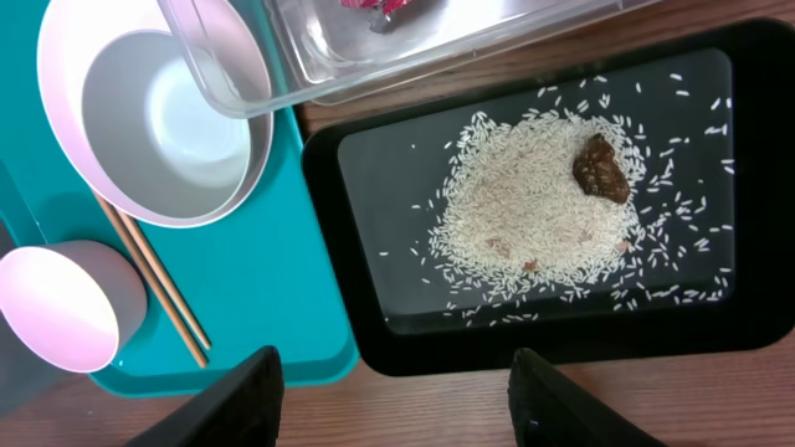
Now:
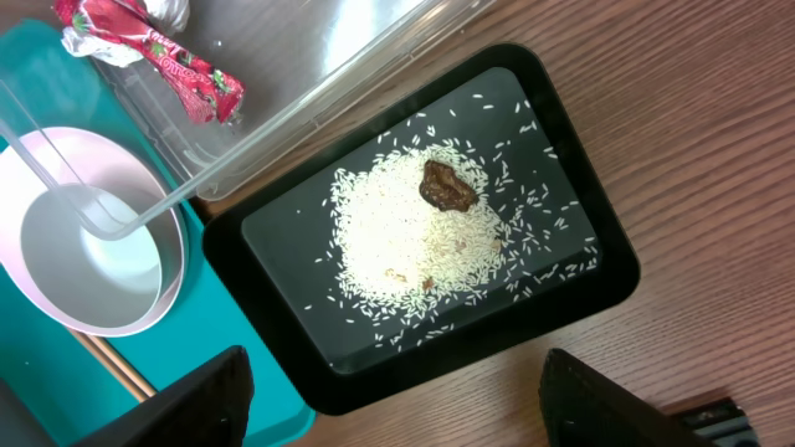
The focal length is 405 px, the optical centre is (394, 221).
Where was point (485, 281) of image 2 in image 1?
[592, 280]
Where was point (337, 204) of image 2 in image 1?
[462, 151]
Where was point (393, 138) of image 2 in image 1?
[556, 96]
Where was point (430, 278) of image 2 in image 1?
[535, 261]
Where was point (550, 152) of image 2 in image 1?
[729, 165]
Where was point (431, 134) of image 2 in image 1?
[603, 105]
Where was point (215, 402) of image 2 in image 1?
on the gripper
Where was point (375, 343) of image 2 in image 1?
[444, 311]
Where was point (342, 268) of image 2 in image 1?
[439, 223]
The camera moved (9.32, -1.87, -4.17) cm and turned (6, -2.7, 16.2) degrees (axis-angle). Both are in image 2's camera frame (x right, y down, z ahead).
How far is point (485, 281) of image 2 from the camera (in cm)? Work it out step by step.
In image 1: (592, 280)
Lens distortion: small
Corrected for the turn = (592, 280) rotated by (-6, 2.7, -16.2) degrees = (634, 262)
Parallax in x = 634 − 485 = 149 px
Pixels from centre = 634 − 394 = 240 px
Depth = (focal length × move right − pixels from centre × move ahead) / parallax = (405 × 9.32 − 240 × (-4.17)) / 149 = (3774.6 − (-1000.8)) / 149 = 4775.4 / 149 = 32.0 cm
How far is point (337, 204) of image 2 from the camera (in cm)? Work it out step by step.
In image 1: (462, 151)
Lens distortion: small
Corrected for the turn = (462, 151) rotated by (-6, 2.7, -16.2) degrees = (464, 174)
Parallax in x = 464 − 337 = 127 px
Pixels from centre = 464 − 394 = 70 px
Depth = (focal length × move right − pixels from centre × move ahead) / parallax = (405 × 9.32 − 70 × (-4.17)) / 127 = (3774.6 − (-291.9)) / 127 = 4066.5 / 127 = 32.0 cm
